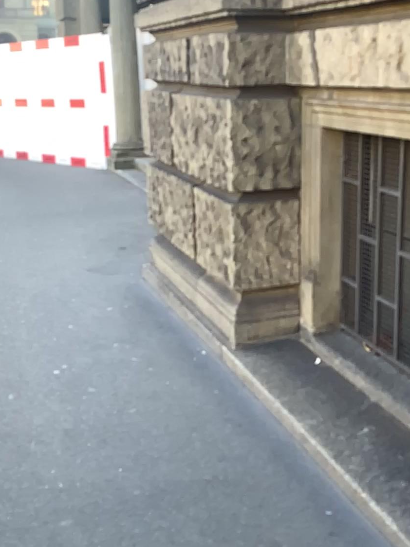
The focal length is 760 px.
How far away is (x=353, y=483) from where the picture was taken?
267 cm

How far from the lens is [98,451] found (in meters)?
3.14

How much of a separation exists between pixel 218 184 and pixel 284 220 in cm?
40

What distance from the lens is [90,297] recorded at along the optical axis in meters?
5.05

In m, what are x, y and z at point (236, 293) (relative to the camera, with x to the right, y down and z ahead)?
(0.16, 0.10, 3.91)

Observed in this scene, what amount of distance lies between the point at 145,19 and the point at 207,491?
117 inches

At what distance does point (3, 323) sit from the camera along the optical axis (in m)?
4.65

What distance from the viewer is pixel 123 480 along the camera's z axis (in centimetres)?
291

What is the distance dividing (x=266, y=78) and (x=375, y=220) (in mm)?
900

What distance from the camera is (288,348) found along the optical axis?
3813 mm

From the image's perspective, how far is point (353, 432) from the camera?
294 centimetres

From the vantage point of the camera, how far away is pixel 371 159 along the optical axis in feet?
10.9

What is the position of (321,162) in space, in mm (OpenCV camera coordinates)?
(552, -528, 3592)

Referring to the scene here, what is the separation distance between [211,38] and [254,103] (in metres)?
0.48

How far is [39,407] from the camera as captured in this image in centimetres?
357

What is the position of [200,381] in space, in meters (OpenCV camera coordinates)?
(-0.02, 0.52, 3.73)
